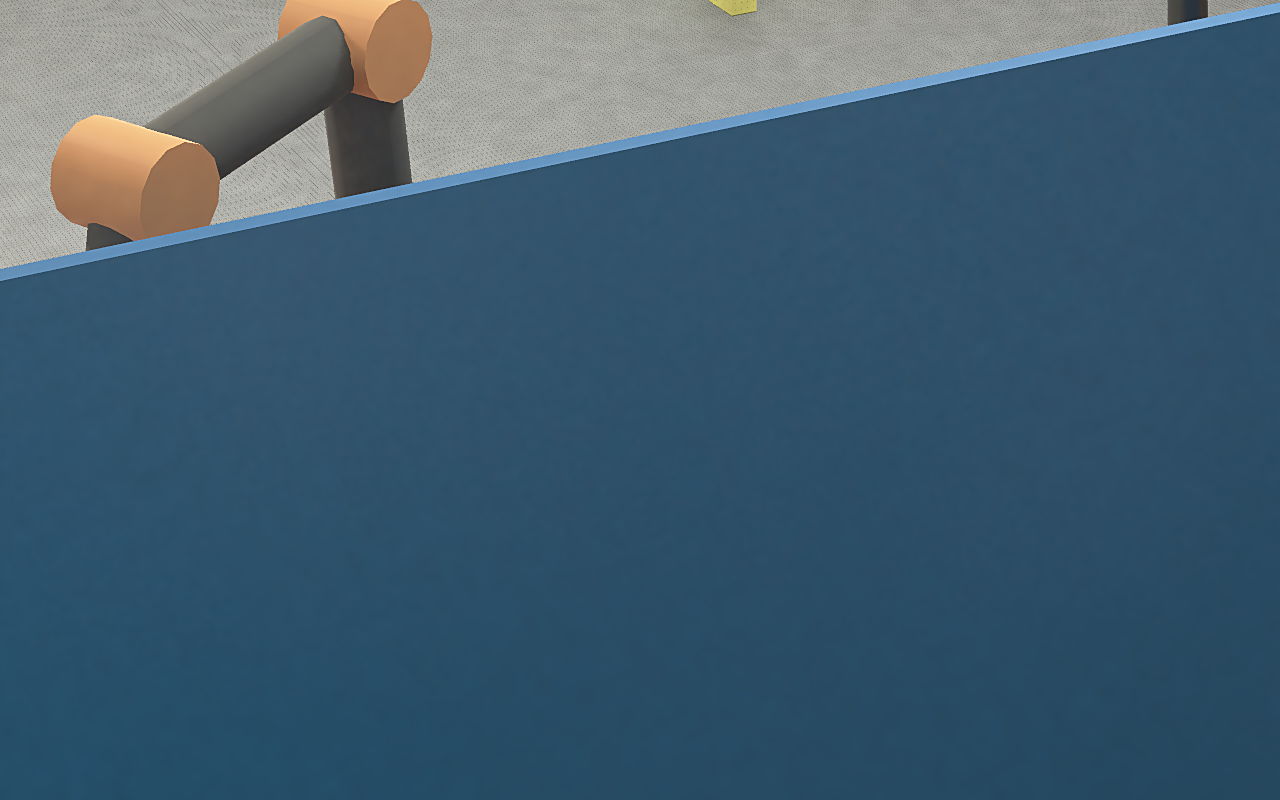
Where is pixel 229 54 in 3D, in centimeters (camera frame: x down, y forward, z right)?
(-73.4, 577.8, -87.2)

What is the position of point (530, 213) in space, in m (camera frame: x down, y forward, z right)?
(-0.152, 2.219, -0.089)

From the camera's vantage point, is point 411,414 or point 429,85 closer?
point 411,414

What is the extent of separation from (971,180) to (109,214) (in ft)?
2.476

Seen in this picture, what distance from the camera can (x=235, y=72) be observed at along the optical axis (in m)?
2.448

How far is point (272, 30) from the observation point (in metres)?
5.899

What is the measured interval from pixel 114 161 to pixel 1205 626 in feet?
4.028

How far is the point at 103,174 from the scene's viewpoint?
2.323 m

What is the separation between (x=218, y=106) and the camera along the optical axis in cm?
240.5

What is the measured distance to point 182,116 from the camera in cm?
238.6

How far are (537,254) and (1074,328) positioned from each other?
58.4 cm

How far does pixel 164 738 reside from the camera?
89.75 inches

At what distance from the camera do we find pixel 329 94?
2.501 m

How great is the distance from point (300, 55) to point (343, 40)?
52mm

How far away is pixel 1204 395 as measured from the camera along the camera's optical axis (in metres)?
2.669

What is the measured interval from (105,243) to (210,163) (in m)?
0.114

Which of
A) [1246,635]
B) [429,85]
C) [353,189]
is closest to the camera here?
[353,189]

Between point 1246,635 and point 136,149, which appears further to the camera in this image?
point 1246,635

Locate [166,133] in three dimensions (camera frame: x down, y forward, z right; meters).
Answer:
(-0.232, 2.365, -0.412)

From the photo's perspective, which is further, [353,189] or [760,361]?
[353,189]

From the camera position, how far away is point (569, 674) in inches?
96.53

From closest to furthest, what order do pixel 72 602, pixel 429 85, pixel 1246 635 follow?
pixel 72 602 < pixel 1246 635 < pixel 429 85

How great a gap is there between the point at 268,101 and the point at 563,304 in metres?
0.366
